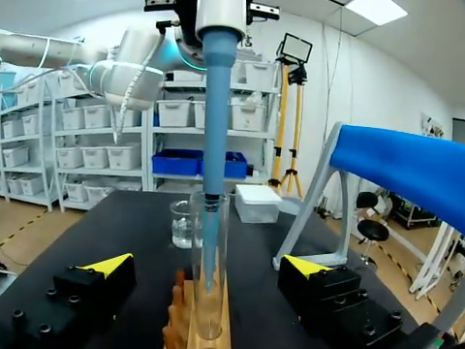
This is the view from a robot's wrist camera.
distance camera to the test tube ... 4.0 inches
the test tube width, estimated ... 0.8 inches
